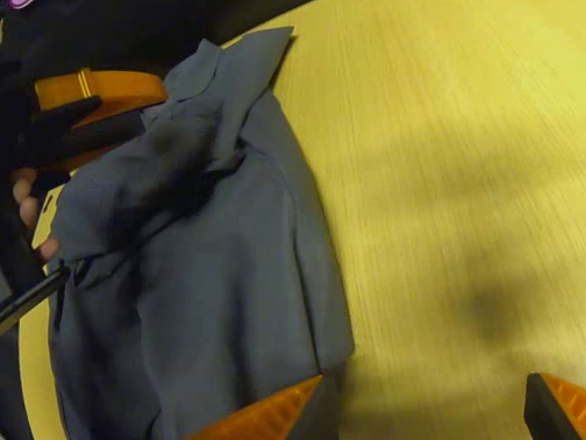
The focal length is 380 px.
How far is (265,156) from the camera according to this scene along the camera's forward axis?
0.979 feet

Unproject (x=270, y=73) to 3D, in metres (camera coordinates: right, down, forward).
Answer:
(-0.035, -0.176, 0.381)

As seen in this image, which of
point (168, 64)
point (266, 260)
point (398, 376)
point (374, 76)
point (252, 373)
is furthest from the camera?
point (168, 64)

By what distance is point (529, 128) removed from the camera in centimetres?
20.2

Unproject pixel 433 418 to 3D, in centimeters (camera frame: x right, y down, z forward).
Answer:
(6.4, 11.8, 15.9)

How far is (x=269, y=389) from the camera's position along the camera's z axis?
0.664ft

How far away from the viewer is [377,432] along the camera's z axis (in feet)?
0.566

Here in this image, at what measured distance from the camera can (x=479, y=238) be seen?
0.190 metres

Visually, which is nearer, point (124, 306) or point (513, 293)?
point (513, 293)

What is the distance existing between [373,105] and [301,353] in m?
0.220

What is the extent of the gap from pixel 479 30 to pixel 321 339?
0.320 meters

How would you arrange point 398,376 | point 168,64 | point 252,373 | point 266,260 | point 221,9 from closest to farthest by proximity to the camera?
point 398,376
point 252,373
point 266,260
point 221,9
point 168,64

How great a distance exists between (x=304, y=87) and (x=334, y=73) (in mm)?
34

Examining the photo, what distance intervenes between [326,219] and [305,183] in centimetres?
3.3

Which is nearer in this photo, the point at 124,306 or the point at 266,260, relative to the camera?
the point at 266,260

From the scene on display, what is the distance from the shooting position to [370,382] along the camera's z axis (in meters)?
0.189

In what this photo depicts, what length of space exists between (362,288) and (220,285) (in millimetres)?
101

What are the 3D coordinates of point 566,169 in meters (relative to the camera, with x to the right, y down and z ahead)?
(0.158, -0.036, 0.175)

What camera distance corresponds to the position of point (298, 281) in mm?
224

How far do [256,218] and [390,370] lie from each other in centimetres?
15.4

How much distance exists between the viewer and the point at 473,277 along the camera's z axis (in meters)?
0.182

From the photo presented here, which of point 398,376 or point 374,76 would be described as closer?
point 398,376

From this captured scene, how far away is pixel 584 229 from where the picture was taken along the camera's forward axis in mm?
155
